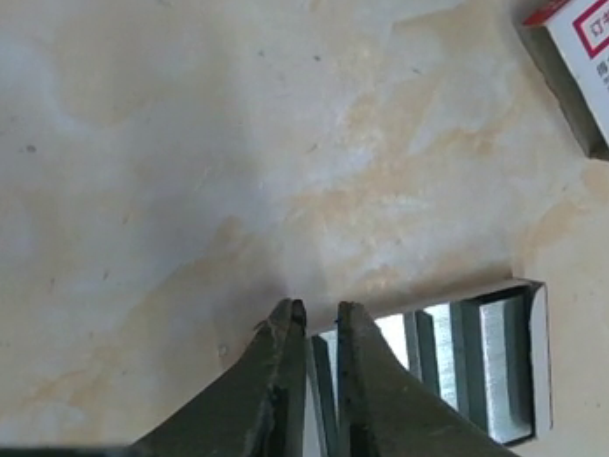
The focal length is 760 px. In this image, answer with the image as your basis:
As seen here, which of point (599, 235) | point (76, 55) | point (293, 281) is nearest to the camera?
point (76, 55)

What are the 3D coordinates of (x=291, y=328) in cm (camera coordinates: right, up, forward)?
(-0.2, -1.8, 13.9)

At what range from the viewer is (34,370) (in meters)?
0.151

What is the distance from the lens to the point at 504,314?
0.575 feet

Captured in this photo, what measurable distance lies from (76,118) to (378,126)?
6.3 centimetres

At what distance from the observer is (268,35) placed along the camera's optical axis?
0.154 m

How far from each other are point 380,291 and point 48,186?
75 millimetres

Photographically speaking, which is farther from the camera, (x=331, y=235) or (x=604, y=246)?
(x=604, y=246)

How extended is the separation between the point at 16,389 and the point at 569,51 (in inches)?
5.32

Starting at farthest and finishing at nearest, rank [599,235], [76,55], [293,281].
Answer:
1. [599,235]
2. [293,281]
3. [76,55]

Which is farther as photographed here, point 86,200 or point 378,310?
point 378,310

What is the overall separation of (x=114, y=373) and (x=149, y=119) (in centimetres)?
5.2

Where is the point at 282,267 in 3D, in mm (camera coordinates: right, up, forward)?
(-5, -8, 164)

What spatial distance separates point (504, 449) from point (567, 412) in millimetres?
130

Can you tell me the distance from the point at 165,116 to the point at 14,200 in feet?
0.107

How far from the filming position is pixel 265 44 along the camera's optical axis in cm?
15.4

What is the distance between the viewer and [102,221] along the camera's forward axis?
150 millimetres

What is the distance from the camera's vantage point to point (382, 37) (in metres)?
0.162

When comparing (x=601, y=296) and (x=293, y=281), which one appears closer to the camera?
(x=293, y=281)

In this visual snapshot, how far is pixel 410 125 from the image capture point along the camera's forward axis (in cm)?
16.7

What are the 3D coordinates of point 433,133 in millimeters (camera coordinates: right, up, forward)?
(29, 21, 170)

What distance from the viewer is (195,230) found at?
0.157 meters

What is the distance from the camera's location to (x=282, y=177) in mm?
160
